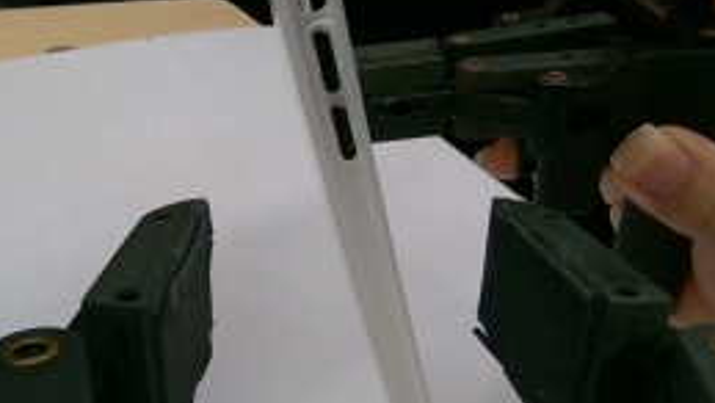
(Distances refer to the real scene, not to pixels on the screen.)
Query: How far do you reckon the point at 614,31 is from the point at 523,153? No need to be exact. Say it as you would aloud.
Result: Forty-three millimetres
Query: Compared with the point at 594,277, is the point at 59,125 closer to the camera? Return a boolean.
Result: False
Query: Tell me how far into the scene the point at 266,81 sits, measured from the camera. No need to be exact. Say it as you would aloud.
Result: Five hundred thirty-eight millimetres
Query: Could you work out the distance between the point at 114,241 and the point at 59,125? No need to be exact. Say it as you would aloud.
Result: One hundred five millimetres
Query: Guess how far the point at 614,31 is from the lens. No need to be exact. Say it as you would aloud.
Result: One hundred eighty-three millimetres
Query: What depth does the camera see the point at 153,31 at? No need to be exact. Say it as you would aloud.
Result: Five hundred sixty-two millimetres
